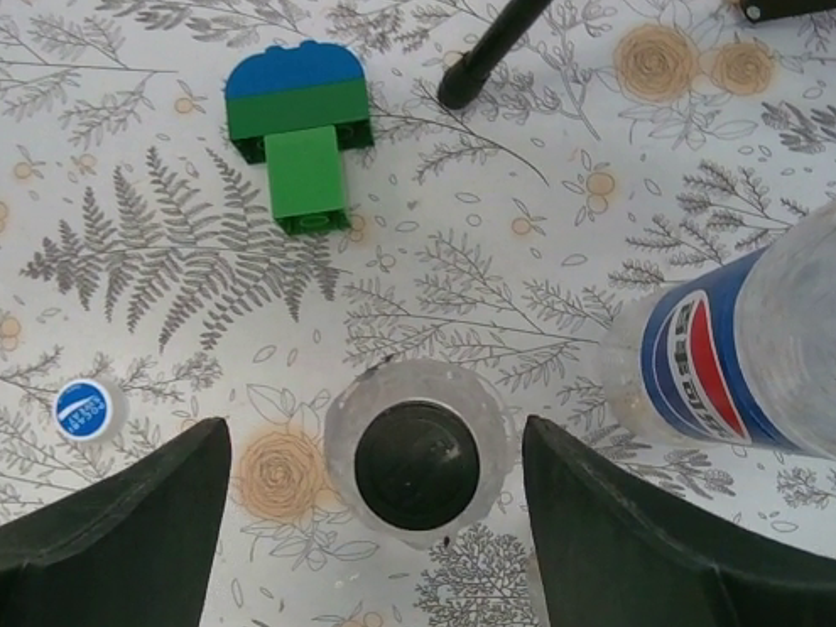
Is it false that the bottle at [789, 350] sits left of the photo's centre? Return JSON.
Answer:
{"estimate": "yes"}
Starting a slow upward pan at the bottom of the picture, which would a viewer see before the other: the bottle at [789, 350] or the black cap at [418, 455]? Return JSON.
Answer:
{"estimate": "the black cap"}
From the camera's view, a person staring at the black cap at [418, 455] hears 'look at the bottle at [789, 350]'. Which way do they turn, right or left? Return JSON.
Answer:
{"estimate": "right"}
